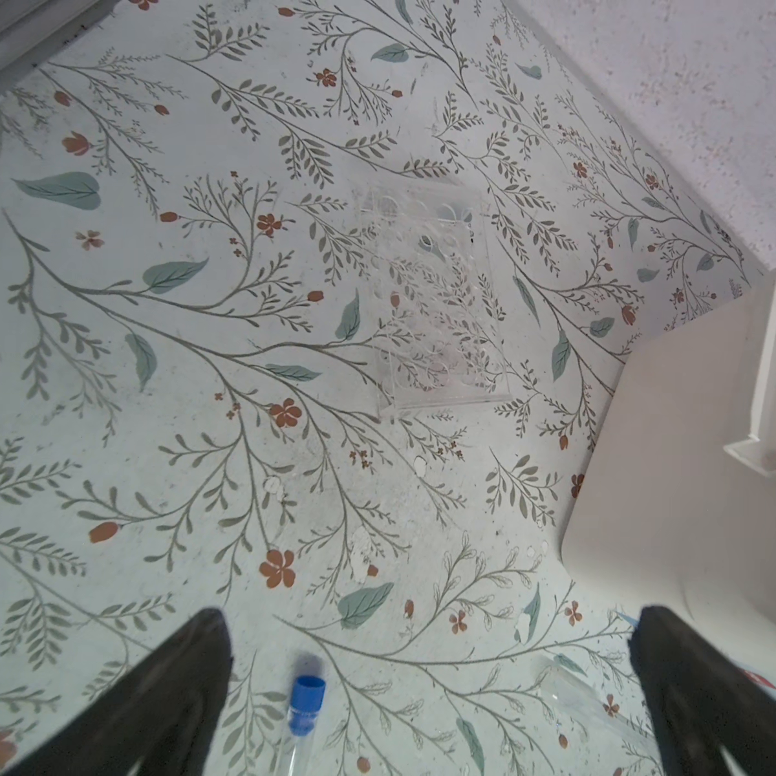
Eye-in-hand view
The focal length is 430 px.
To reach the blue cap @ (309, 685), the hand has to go left.
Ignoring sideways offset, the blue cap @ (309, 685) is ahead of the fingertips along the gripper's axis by 2.6 in.
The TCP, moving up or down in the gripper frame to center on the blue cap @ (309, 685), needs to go 5.1 in down.
